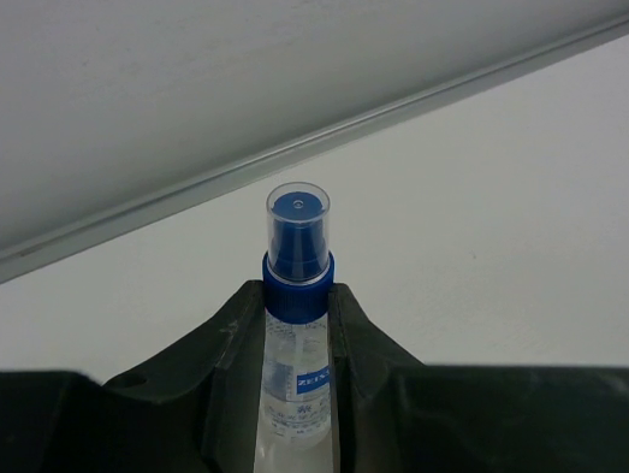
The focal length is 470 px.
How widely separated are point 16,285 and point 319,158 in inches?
12.55

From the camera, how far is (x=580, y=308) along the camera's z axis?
1.275 ft

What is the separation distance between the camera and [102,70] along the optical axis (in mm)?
409

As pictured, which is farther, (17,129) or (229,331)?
(17,129)

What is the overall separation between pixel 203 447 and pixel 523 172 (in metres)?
0.481

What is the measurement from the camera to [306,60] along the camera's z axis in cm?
50.1

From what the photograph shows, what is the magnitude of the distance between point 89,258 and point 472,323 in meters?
0.351

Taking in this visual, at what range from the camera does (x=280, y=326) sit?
15.2 centimetres

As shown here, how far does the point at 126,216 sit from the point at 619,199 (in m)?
0.496

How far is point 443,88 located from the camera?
589mm

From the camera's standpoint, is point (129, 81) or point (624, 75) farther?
point (624, 75)

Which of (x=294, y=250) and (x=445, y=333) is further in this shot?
(x=445, y=333)

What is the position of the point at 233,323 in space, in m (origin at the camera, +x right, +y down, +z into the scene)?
(-0.019, 0.020, 0.108)

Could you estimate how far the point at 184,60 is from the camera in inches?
17.28

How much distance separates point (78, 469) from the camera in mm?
41

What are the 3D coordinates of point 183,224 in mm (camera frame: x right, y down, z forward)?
(-129, -12, 461)

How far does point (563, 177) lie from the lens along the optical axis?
1.560ft
